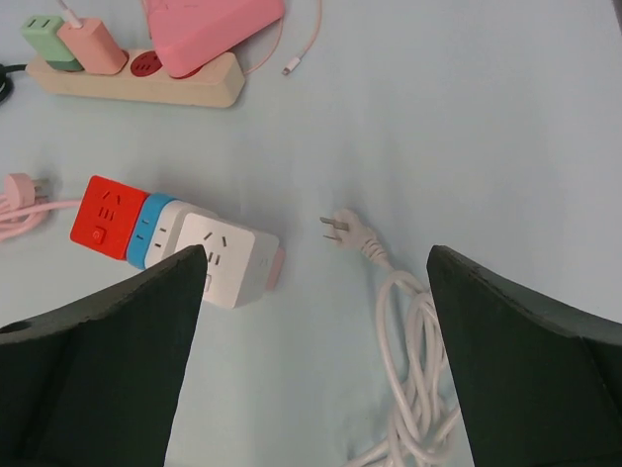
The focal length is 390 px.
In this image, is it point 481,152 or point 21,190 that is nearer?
point 481,152

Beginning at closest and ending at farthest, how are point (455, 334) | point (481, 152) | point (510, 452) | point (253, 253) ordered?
point (510, 452) < point (455, 334) < point (253, 253) < point (481, 152)

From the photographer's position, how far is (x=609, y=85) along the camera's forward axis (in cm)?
31.8

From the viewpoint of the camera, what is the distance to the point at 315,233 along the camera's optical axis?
0.36m

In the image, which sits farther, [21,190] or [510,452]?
[21,190]

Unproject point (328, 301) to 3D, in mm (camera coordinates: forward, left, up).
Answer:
(349, -16, -61)

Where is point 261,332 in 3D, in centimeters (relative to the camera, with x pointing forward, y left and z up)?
(36.1, 4.6, -9.3)

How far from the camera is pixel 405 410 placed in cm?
28.4

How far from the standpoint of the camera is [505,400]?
90mm

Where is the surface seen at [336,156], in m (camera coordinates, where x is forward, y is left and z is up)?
(0.370, -0.025, 0.073)

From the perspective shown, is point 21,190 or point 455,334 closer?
point 455,334

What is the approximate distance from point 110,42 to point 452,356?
422mm

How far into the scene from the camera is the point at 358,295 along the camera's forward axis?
343mm

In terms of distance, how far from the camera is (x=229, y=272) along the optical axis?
28.4 centimetres

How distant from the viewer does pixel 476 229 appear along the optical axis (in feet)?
1.07

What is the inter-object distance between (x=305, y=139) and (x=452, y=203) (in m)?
0.15

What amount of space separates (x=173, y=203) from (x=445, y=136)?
0.797 feet

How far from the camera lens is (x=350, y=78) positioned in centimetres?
38.0

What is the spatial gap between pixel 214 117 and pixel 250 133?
0.156 feet

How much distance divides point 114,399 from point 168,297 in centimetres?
3.3

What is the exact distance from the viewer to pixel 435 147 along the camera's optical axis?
13.65 inches

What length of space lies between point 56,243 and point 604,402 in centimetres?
51.0

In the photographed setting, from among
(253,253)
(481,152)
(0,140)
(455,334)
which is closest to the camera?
(455,334)
